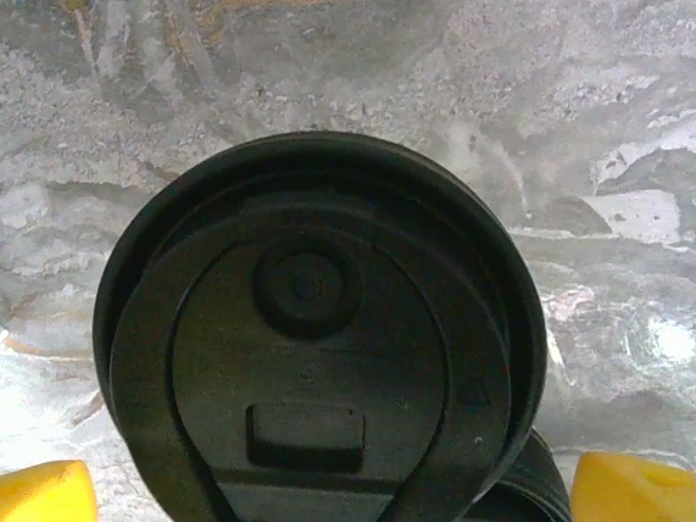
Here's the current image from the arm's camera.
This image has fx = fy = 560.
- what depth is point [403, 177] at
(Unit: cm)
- 9.8 cm.
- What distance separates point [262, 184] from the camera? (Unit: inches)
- 3.8 in.
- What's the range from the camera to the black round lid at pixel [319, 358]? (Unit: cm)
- 9.7 cm.
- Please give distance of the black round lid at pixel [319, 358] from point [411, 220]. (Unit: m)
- 0.028 m.
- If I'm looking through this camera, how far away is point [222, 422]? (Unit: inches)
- 4.0 in.
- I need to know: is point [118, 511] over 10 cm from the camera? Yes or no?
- Yes.
